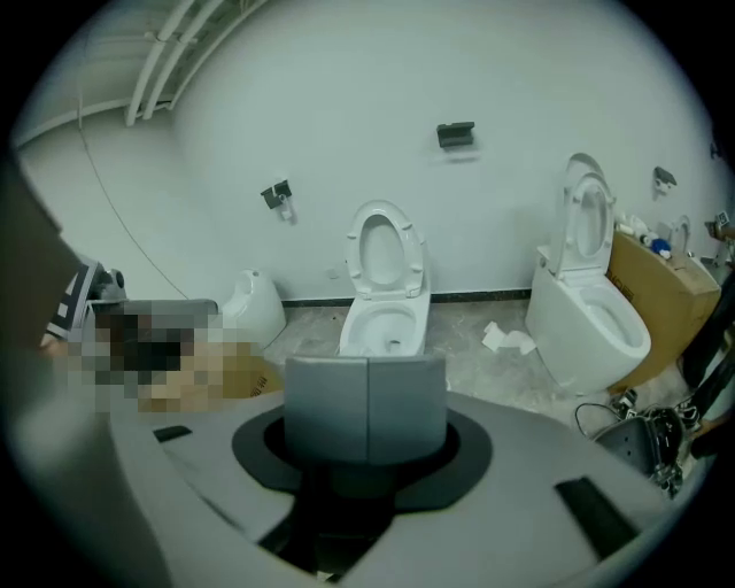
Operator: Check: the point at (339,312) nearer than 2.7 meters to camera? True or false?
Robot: True
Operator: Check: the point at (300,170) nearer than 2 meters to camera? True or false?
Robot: True
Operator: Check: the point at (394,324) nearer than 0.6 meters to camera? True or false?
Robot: False
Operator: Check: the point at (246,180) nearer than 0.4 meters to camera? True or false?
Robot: False
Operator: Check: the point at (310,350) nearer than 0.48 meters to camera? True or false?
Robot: False
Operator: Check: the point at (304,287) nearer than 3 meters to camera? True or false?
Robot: True
